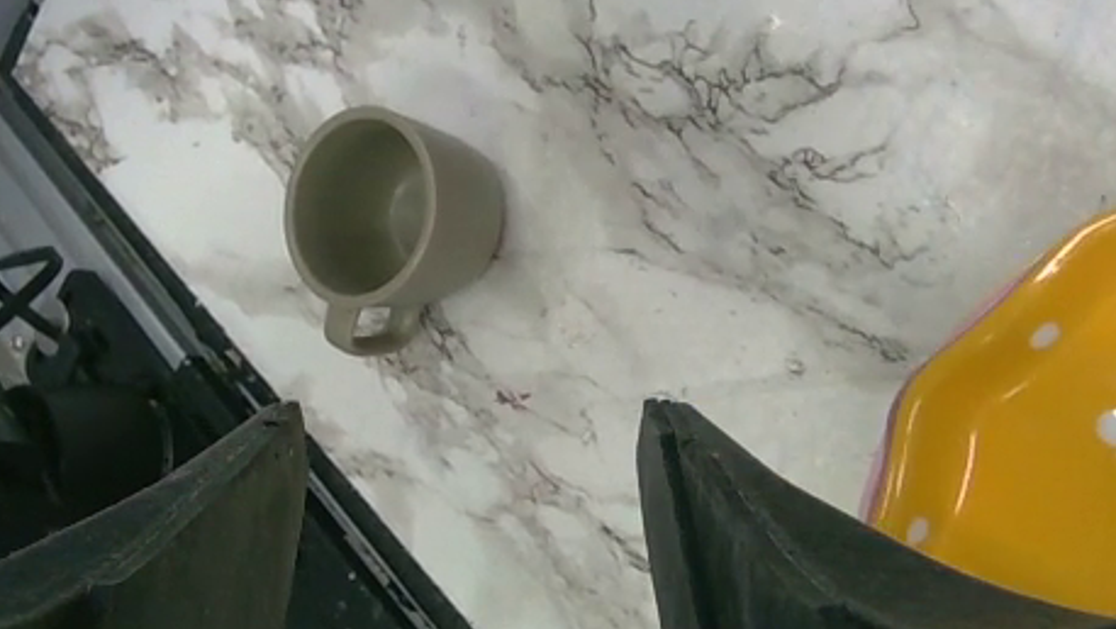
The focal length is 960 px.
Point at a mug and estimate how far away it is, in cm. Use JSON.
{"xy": [395, 208], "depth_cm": 35.9}
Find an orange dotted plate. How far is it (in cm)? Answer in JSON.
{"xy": [1087, 449], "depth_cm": 21.0}
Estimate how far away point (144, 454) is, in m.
0.42
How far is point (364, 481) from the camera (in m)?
0.38
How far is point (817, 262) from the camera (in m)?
0.29
